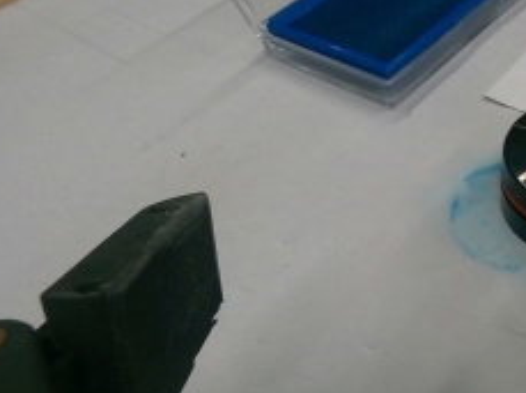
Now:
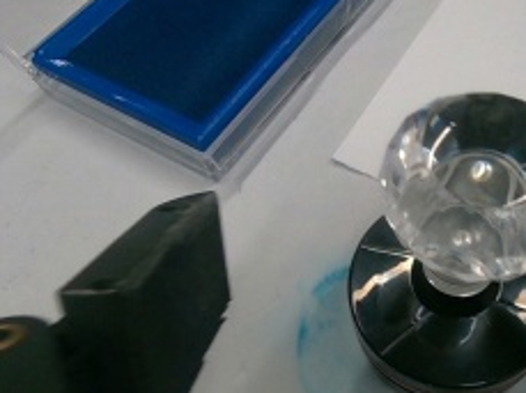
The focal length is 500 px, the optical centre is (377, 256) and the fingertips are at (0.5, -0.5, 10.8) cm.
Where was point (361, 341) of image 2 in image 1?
[504, 209]
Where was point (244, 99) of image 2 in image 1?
[421, 47]
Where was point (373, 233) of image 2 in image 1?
[525, 119]
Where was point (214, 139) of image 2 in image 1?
[397, 71]
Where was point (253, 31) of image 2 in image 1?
[429, 8]
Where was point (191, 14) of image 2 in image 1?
out of view
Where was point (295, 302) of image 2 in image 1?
[449, 185]
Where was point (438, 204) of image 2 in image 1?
out of view
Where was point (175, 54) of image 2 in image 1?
[369, 22]
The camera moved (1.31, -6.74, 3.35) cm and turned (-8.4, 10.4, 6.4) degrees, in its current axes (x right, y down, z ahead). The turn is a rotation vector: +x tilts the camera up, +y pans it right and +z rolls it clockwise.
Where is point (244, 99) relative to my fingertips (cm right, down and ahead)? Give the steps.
Match in image 1: (421, 47)
Lens distortion: small
Corrected for the turn = (421, 47) rotated by (8.4, -10.4, -6.4) degrees = (300, -46)
Parallax in y = -46 - 99 = -145 px
Pixels from centre = -46 - 256 = -302 px
Depth = (focal length * move down - pixels from centre * move ahead) / parallax = (500 * (-6.74) - (-302) * 3.35) / (-145) = (-3370 - (-1011.7)) / (-145) = -2358.3 / (-145) = 16.3 cm
Right of the camera = (x - centre x) * depth / focal length = (244 - 377) * 16.3 / 500 = -4.3 cm
Down from the camera = (y - centre y) * depth / focal length = (99 - 256) * 16.3 / 500 = -5.1 cm
Offset = (right, down, depth) - fingertips = (-4.3, -5.1, 16.3) - (0.5, -0.5, 10.8) = (-4.8, -4.6, 5.5) cm
Between the fingers? no
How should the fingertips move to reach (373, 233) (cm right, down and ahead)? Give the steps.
Match in image 1: (525, 119)
Lens distortion: small
Corrected for the turn = (525, 119) rotated by (8.4, -10.4, -6.4) degrees = (415, 31)
Parallax in y = 31 - 233 = -202 px
Pixels from centre = 31 - 256 = -225 px
Depth = (focal length * move down - pixels from centre * move ahead) / parallax = (500 * (-6.74) - (-225) * 3.35) / (-202) = (-3370 - (-753.75)) / (-202) = -2616.25 / (-202) = 13.0 cm
Right of the camera = (x - centre x) * depth / focal length = (373 - 377) * 13.0 / 500 = -0.1 cm
Down from the camera = (y - centre y) * depth / focal length = (233 - 256) * 13.0 / 500 = -0.6 cm
Offset = (right, down, depth) - fingertips = (-0.1, -0.6, 13.0) - (0.5, -0.5, 10.8) = (-0.6, -0.1, 2.2) cm
Between the fingers? no
